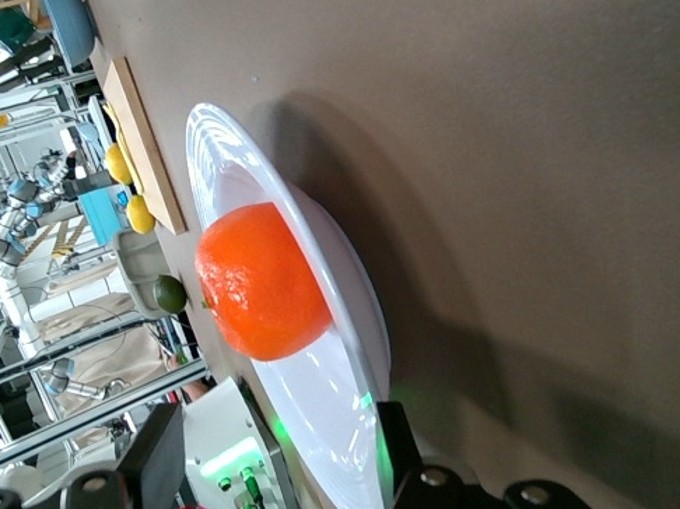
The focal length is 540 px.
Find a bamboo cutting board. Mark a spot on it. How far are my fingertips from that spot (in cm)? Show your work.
Where the fingertips would meet: pixel (278, 424), depth ≈ 16.4 cm
Bamboo cutting board: pixel (119, 88), depth ≈ 73.0 cm
Ahead = object depth - fingertip depth = 73.0 - 16.4 = 56.6 cm
Right of the fingertips ≈ -25.2 cm
Down from the fingertips ≈ -24.7 cm
Straight-line distance = sqrt(ahead^2 + right^2 + down^2) = sqrt(56.6^2 + (-25.2)^2 + (-24.7)^2) = 66.7 cm
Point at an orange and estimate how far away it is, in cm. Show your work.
Pixel: (265, 301)
Opposite edges: (223, 217), (293, 353)
Size in the image = sqrt((293 - 223)^2 + (353 - 217)^2) = 153 px
Actual size ≈ 6.7 cm
Depth = focal length * actual size / size in the image = 540 * 6.7 / 153 = 23.6 cm
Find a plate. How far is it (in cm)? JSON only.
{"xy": [321, 389], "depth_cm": 30.8}
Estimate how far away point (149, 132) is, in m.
0.70
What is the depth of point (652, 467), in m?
0.12
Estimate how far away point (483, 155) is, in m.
0.14
